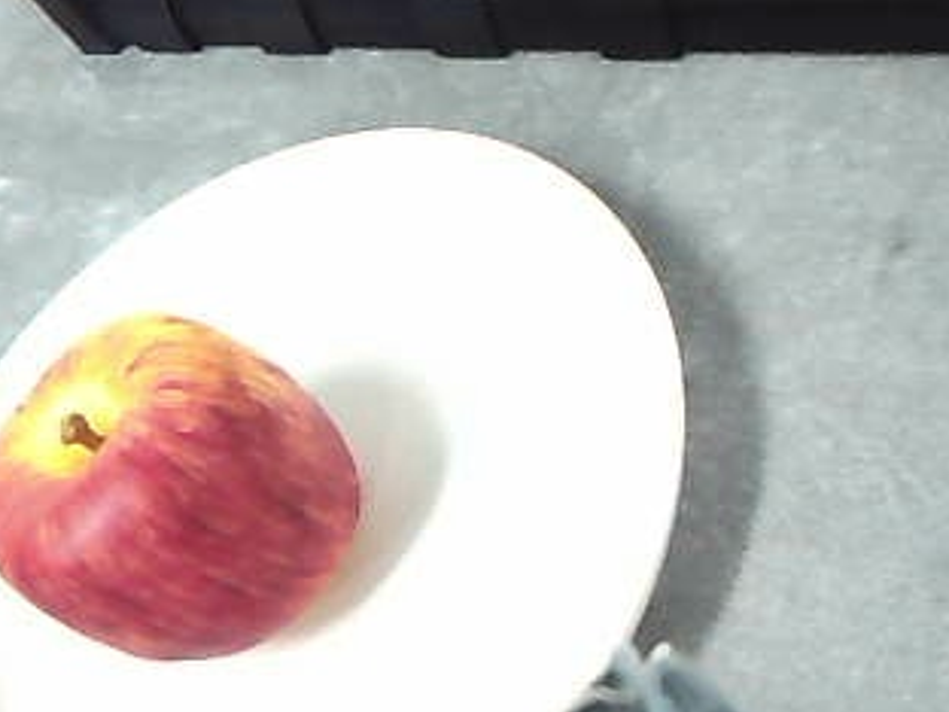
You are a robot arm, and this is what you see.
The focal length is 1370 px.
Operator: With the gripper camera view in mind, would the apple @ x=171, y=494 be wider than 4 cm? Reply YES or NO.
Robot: YES
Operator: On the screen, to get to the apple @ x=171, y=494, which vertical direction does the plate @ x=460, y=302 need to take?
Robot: Down
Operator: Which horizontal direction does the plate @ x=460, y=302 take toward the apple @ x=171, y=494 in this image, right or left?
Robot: Left
